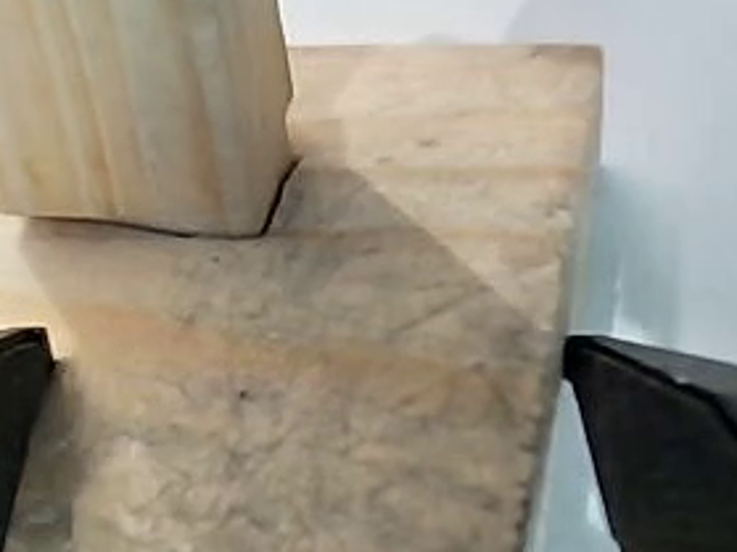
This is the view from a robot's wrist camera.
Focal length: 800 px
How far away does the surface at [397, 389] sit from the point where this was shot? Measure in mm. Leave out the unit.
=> 87
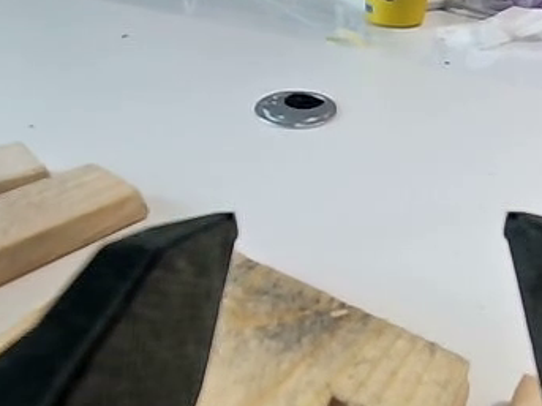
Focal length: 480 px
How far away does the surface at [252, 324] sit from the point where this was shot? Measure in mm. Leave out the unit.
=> 163
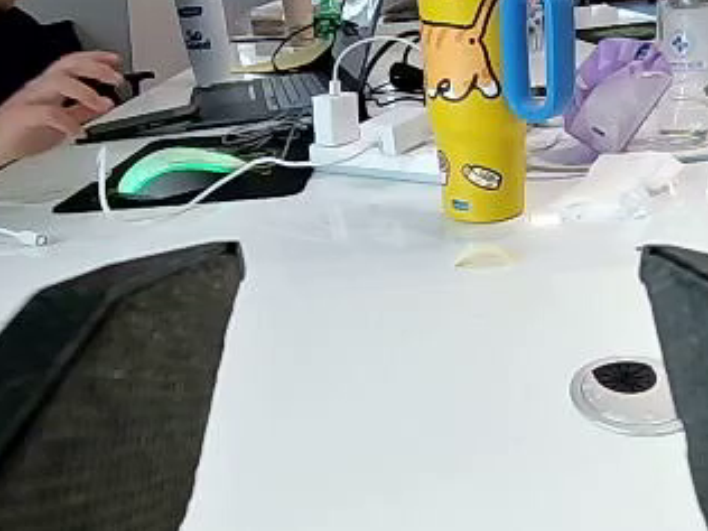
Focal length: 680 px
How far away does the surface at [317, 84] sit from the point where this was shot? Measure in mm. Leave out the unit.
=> 1158
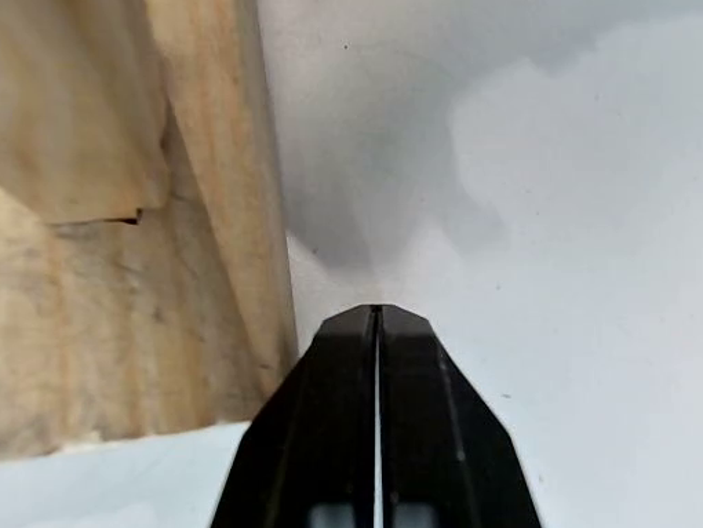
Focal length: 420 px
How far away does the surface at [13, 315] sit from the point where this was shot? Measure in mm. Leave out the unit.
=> 83
